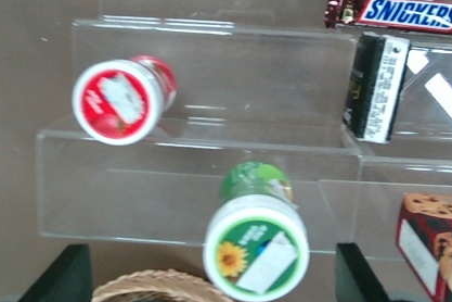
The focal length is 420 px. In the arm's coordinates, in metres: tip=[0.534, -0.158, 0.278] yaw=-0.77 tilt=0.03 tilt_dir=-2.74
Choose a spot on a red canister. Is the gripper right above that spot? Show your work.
Red canister: pixel (120, 99)
Where the gripper would land: (236, 111)
Offset right in the image ≈ -0.068 m
Offset up in the image ≈ 0.039 m
Image right, in the arm's axes = (cos(yaw), sin(yaw)) = (cos(-0.77), sin(-0.77)) = (0.718, -0.696)
Image up, in the arm's axes = (-sin(yaw), cos(yaw)) = (0.696, 0.718)
Move = offset right * image right + offset up * image up = -0.068 * (0.718, -0.696) + 0.039 * (0.696, 0.718) = (-0.022, 0.075) m
Target = tip + move = (0.534, -0.158) + (-0.022, 0.075) = (0.512, -0.083) m
Distance to move = sqrt((-0.022)^2 + 0.075^2) = 0.078 m
Lined up (within 0.02 m)? 0.078 >= 0.02, so no
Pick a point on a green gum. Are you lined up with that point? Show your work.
Green gum: pixel (256, 239)
Where the gripper would land: (236, 111)
Offset right in the image ≈ 0.017 m
Offset up in the image ≈ -0.027 m
Image right, in the arm's axes = (cos(yaw), sin(yaw)) = (cos(-0.77), sin(-0.77)) = (0.718, -0.696)
Image up, in the arm's axes = (-sin(yaw), cos(yaw)) = (0.696, 0.718)
Move = offset right * image right + offset up * image up = 0.017 * (0.718, -0.696) + (-0.027) * (0.696, 0.718) = (-0.007, -0.031) m
Target = tip + move = (0.534, -0.158) + (-0.007, -0.031) = (0.527, -0.189) m
Distance to move = sqrt((-0.007)^2 + (-0.031)^2) = 0.032 m
Lined up (within 0.02 m)? 0.032 >= 0.02, so no
